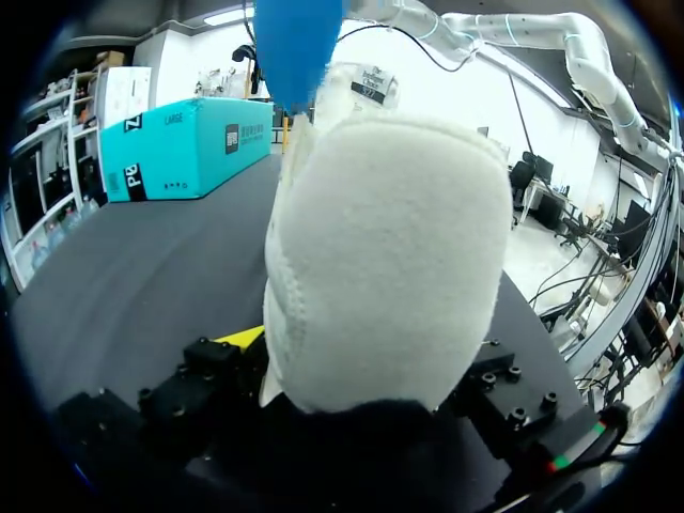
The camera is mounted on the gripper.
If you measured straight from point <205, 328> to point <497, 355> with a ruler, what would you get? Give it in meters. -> It comes to 0.158 m.
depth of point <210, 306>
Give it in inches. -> I'd estimate 5.3 in.
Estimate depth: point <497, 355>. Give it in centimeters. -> Roughly 6.2 cm from the viewpoint.
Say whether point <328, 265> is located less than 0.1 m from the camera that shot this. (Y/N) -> Y
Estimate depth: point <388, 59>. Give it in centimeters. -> 210.4 cm, roughly.
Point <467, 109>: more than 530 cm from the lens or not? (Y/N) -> N
